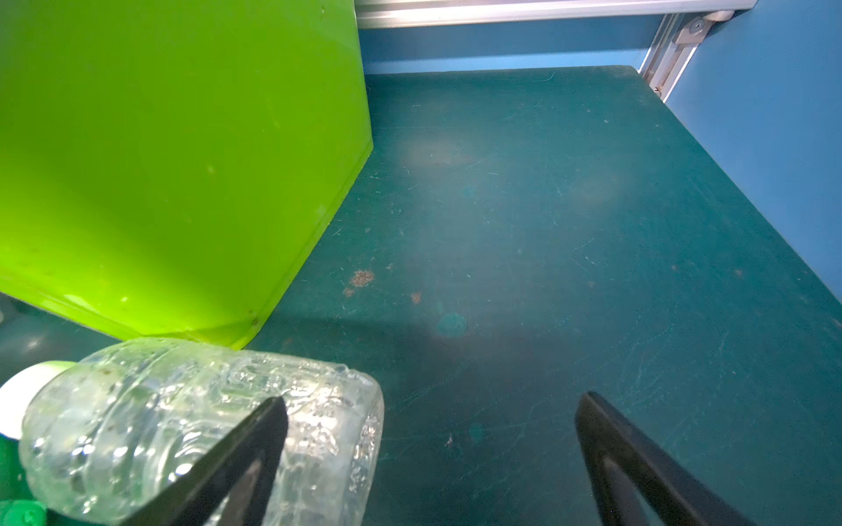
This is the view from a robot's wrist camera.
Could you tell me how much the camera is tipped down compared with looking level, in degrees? 55
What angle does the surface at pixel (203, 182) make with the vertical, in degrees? 3
